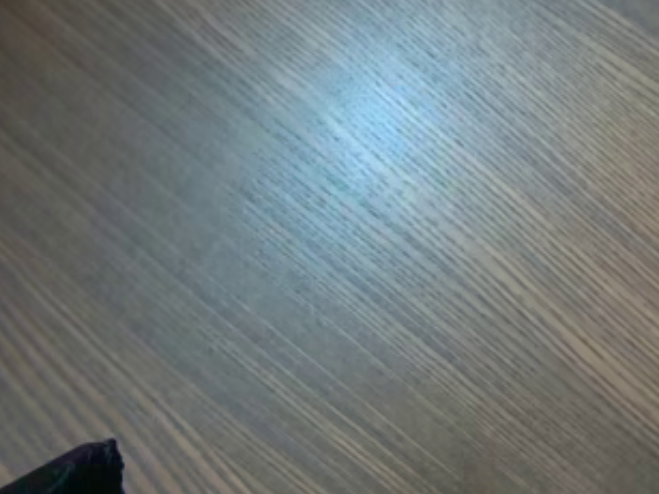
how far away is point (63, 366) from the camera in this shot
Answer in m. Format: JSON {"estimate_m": 0.313}
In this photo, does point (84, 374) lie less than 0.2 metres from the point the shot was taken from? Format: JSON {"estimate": false}
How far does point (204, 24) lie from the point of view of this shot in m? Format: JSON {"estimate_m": 0.312}
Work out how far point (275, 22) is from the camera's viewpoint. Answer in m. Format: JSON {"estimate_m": 0.305}
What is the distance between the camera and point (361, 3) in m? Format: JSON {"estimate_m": 0.296}
